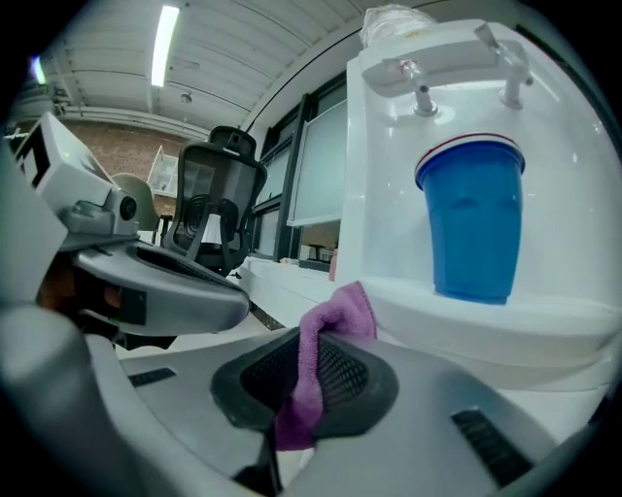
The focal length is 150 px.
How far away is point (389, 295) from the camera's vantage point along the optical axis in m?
0.081

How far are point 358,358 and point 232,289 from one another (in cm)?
8.3

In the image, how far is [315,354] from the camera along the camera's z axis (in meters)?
0.089

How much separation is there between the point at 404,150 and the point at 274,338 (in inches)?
8.04

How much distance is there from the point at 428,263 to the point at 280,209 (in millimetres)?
1354

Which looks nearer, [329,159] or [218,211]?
[218,211]

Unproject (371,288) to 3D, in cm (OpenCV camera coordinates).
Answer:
(4.5, 2.6, 10.4)

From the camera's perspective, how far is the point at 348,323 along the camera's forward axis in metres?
0.097

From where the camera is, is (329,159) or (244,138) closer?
(244,138)

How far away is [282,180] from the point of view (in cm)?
153.4

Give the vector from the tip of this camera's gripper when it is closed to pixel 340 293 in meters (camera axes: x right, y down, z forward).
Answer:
(0.031, -0.021, 0.009)

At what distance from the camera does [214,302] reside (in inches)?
2.73

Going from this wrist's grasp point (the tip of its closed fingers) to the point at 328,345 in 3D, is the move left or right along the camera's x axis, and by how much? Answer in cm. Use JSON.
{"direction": "right", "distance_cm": 1.8}

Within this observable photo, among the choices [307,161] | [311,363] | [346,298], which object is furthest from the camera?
[307,161]

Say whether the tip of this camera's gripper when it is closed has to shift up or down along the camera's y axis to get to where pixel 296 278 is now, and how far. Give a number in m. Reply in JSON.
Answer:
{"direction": "down", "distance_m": 0.062}

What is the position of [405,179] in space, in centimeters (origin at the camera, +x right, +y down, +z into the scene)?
(9.2, -7.3, 11.9)

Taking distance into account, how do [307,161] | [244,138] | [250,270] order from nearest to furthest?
[244,138] < [250,270] < [307,161]

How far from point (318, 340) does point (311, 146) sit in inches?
64.06

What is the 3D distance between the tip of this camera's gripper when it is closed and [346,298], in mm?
40

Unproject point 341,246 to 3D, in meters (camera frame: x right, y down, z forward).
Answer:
(0.028, -0.007, 0.133)

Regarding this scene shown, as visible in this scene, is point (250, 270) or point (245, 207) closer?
point (245, 207)

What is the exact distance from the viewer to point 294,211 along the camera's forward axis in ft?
4.344

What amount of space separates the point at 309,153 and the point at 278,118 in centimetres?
136.7

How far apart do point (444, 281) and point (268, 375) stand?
0.107 metres

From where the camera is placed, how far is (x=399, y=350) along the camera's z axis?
62 millimetres

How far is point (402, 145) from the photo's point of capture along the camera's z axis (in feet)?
0.395

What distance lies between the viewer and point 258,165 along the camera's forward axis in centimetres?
77.1
